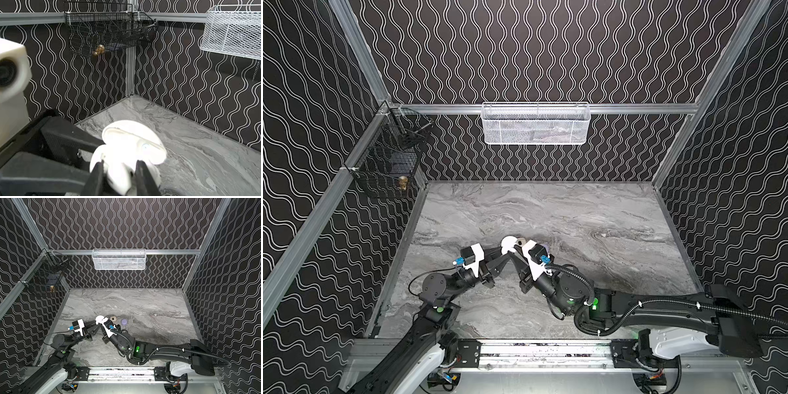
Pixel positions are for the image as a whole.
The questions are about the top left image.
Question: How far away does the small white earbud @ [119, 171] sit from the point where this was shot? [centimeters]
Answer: 9.9 centimeters

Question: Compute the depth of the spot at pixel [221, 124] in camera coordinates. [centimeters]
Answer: 66.2 centimeters

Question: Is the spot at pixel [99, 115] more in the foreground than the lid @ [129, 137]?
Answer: no

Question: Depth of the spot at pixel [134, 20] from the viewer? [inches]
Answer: 28.7 inches

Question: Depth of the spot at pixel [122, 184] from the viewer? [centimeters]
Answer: 9.8 centimeters

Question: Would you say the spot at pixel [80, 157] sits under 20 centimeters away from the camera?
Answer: yes

